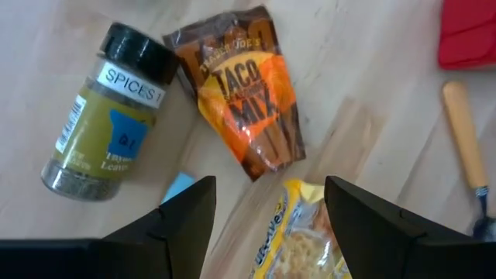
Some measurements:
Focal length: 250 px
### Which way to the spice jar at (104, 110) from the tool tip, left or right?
Easy: left.

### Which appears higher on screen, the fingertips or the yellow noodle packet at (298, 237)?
In the image, the fingertips appear higher than the yellow noodle packet at (298, 237).

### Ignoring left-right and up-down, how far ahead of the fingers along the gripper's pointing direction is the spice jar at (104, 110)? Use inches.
I'd say 1.5 in.

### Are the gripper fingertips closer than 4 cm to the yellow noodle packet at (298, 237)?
no

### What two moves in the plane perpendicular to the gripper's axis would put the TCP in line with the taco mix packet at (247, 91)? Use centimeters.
To line the gripper up with the taco mix packet at (247, 91) in its own frame, it should move 1.2 cm left and 2.9 cm up.

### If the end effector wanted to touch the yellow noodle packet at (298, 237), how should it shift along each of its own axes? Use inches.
Shift 0.9 in right, 2.7 in down and 1.8 in forward.

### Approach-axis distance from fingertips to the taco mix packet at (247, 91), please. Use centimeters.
7.6 cm in the pointing direction.

